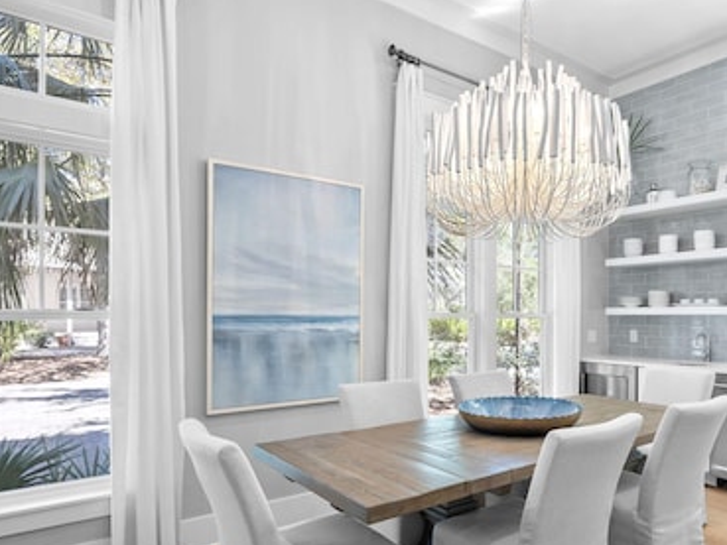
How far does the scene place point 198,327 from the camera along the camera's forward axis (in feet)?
10.2

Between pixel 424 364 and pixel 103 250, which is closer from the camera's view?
pixel 103 250

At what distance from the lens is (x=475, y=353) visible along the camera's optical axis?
166 inches

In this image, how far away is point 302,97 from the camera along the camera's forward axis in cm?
352

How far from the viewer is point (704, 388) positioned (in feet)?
9.33

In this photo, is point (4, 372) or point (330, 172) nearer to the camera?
point (4, 372)

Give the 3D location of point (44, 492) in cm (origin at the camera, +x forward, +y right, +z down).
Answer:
(285, -144, 103)

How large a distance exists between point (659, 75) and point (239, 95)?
3.50 m

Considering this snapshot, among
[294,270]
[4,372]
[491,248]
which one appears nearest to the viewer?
[4,372]

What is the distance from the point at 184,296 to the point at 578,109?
2101 mm

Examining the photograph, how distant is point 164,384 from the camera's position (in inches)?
113

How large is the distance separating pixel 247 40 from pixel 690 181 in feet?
11.1

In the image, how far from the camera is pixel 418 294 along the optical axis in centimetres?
372

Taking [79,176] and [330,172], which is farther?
[330,172]

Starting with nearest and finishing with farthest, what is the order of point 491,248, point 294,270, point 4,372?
point 4,372
point 294,270
point 491,248

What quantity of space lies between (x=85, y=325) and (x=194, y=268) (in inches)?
21.9

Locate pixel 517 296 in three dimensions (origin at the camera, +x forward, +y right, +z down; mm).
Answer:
(4517, 1264, 195)

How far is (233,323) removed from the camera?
319 cm

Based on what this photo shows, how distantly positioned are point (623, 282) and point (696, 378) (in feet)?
6.82

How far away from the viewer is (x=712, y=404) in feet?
6.34

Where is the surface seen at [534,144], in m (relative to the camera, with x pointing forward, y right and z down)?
(2.31, 0.71, -0.53)

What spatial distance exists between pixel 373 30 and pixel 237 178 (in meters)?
1.38

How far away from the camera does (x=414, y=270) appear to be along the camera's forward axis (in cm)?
371
